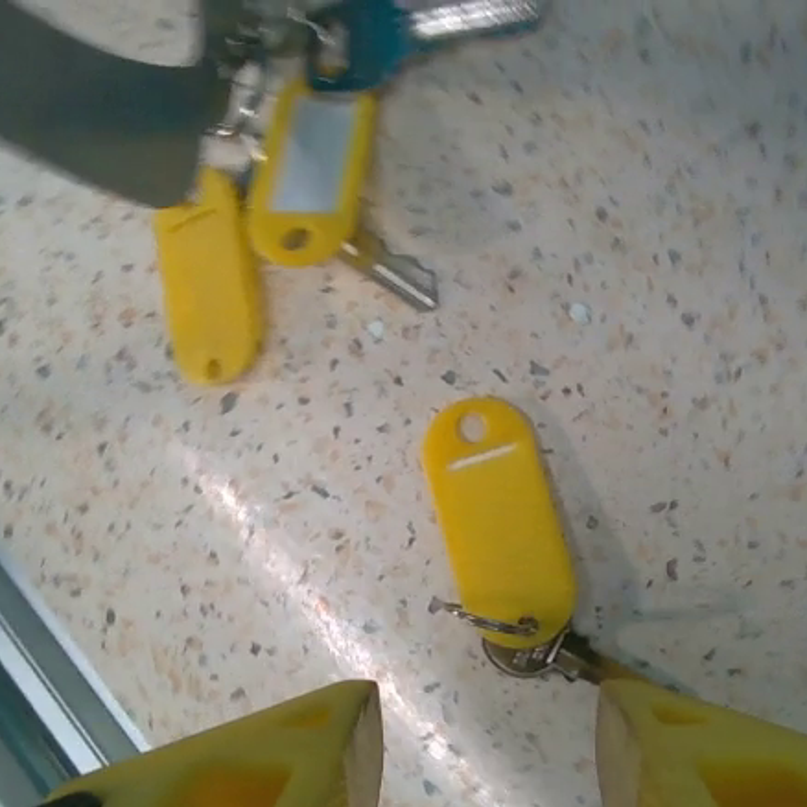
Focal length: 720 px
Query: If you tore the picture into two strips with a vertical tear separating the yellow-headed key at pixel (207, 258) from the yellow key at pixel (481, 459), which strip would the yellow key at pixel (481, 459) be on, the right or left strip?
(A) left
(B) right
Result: B
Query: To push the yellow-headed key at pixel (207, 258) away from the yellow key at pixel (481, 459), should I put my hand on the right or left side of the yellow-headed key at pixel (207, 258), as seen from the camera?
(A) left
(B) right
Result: B
